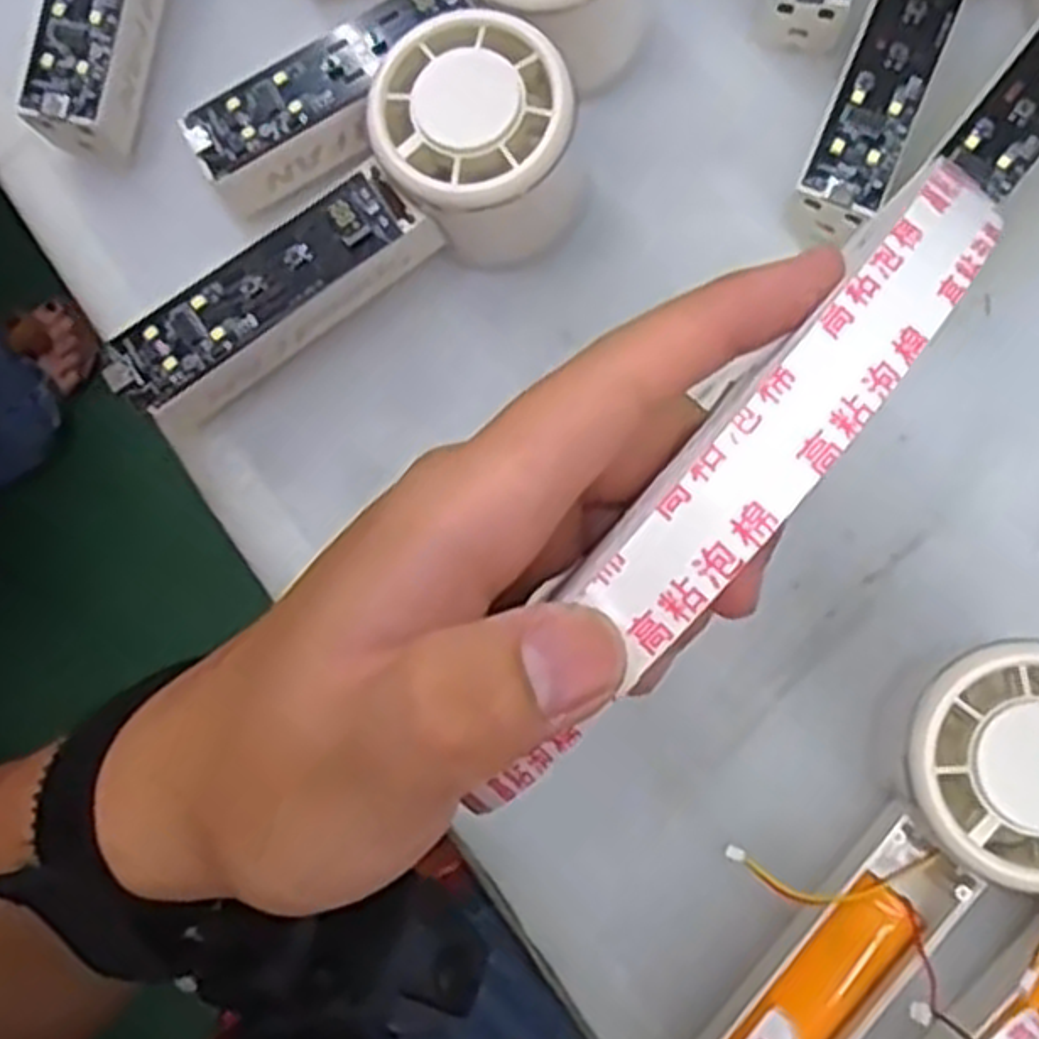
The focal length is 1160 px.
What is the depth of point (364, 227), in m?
0.32
